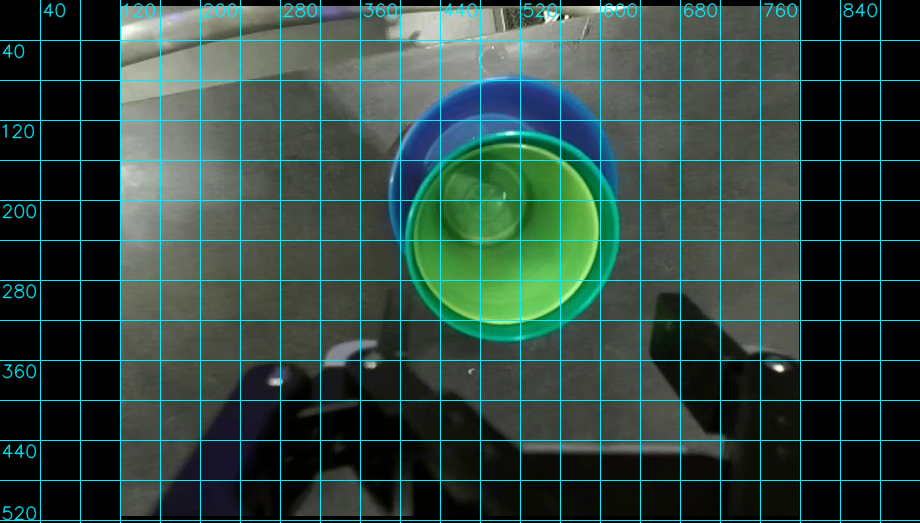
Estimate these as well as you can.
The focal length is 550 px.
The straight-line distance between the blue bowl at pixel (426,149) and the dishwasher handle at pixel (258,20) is 7.2 inches.
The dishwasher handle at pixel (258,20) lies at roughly 14.6 inches from the camera.
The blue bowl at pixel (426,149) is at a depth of 11.1 inches.
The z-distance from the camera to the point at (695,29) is 12.9 inches.
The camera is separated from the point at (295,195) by 12.7 inches.
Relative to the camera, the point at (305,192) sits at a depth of 12.7 inches.
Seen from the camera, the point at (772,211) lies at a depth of 14.3 inches.
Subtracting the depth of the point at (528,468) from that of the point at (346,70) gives 9.0 inches.
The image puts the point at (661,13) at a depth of 12.7 inches.
